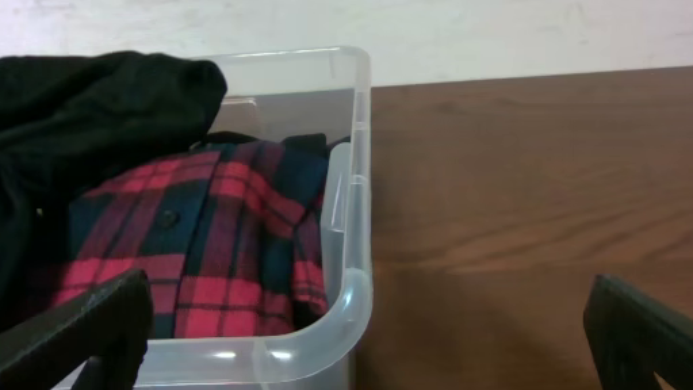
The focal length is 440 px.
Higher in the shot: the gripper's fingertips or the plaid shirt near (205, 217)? The plaid shirt near (205, 217) is higher in the shot.
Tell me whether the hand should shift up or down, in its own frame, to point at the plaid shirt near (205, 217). For pointing at the plaid shirt near (205, 217), the required vertical shift in the gripper's frame is down.
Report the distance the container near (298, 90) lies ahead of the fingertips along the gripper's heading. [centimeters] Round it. Around 27 cm to go.
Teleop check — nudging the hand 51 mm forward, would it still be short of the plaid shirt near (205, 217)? yep
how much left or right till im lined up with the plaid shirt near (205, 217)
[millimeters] Maybe 83 mm to the left.
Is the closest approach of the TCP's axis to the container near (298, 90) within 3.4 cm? nope
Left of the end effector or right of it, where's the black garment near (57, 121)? My answer: left.
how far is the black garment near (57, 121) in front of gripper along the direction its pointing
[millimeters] 179 mm from the fingertips.
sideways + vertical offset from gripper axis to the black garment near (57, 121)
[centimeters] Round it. The gripper should go 19 cm to the left and 3 cm down.
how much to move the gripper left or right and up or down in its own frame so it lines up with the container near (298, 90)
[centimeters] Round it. The in-plane displacement from the gripper axis to the container near (298, 90) amounts to 6 cm to the left and 4 cm down.
